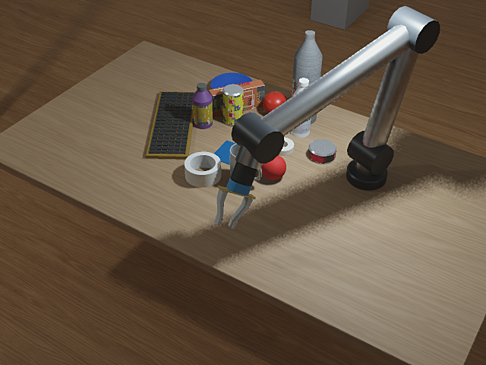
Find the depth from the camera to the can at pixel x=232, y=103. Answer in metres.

2.08

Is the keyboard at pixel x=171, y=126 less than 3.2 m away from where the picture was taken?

yes

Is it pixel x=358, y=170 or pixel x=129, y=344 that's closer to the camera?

pixel x=358, y=170

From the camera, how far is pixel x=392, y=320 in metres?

1.55

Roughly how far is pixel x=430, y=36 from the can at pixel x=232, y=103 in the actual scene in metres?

0.67

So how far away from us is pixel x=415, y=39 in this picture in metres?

1.63

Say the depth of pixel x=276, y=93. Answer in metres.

2.15

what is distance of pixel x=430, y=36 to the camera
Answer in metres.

1.66

